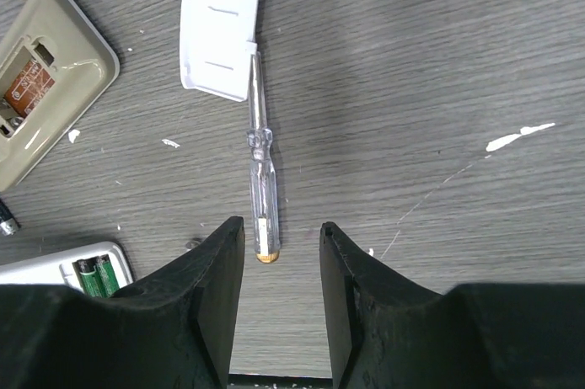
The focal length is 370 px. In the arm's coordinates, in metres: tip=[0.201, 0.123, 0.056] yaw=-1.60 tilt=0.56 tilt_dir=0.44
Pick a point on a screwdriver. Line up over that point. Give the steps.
Screwdriver: at (262, 172)
Where the gripper would land: (306, 188)
Gap right in the picture ~ -0.020 m
Gap up in the picture ~ 0.009 m
Picture right, in the arm's axes = (cos(yaw), sin(yaw)) = (cos(-1.60), sin(-1.60)) = (-0.029, -1.000)
Picture up, in the arm's axes = (-sin(yaw), cos(yaw)) = (1.000, -0.029)
Move = gap right * picture right + gap up * picture up = -0.020 * (-0.029, -1.000) + 0.009 * (1.000, -0.029) = (0.010, 0.020) m
Target = tip + move = (0.201, 0.123) + (0.010, 0.020) = (0.211, 0.143) m
Distance to move = sqrt(0.010**2 + 0.020**2) = 0.022 m
Lined up before the move (within 0.02 m)? 0.022 >= 0.02, so no
